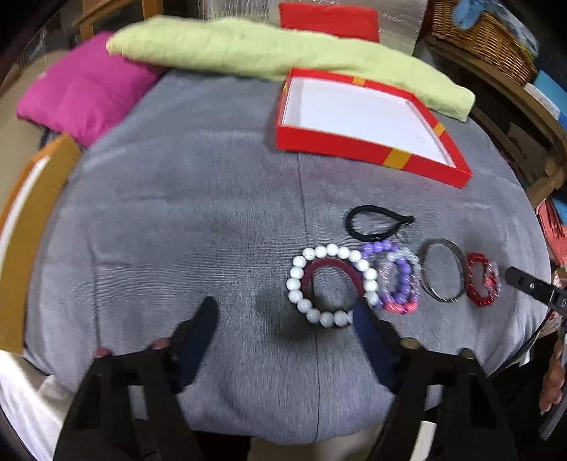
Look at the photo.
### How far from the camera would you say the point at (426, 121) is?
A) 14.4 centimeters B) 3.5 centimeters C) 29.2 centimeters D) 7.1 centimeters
C

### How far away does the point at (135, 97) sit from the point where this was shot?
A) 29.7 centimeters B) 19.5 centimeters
A

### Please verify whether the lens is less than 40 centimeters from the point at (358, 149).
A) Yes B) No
A

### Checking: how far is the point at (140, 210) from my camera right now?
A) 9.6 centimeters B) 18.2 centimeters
B

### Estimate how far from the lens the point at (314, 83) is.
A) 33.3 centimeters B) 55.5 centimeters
A

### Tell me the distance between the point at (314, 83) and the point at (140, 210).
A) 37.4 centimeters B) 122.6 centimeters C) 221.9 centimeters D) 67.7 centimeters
A

